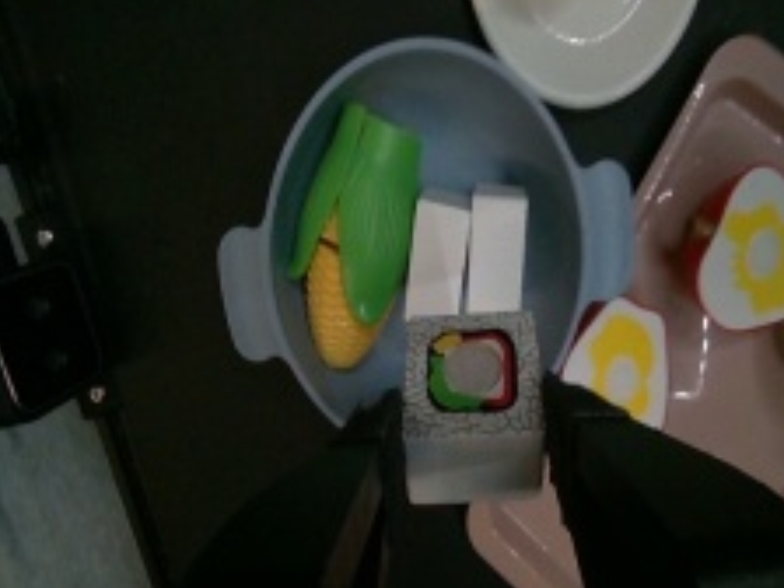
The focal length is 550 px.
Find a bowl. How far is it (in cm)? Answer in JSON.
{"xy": [477, 120], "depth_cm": 23.0}
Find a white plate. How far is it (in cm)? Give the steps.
Location: (593, 29)
Edge pixels: (474, 3), (694, 3)
Size in pixels = 694 − 474 = 220 px
Real size ≈ 9.3 cm
Depth = focal length × real size ÷ size in pixels = 550 × 9.3 ÷ 220 = 23.2 cm
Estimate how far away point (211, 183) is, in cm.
26.1
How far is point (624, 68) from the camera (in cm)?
23.8
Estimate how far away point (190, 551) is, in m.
0.298
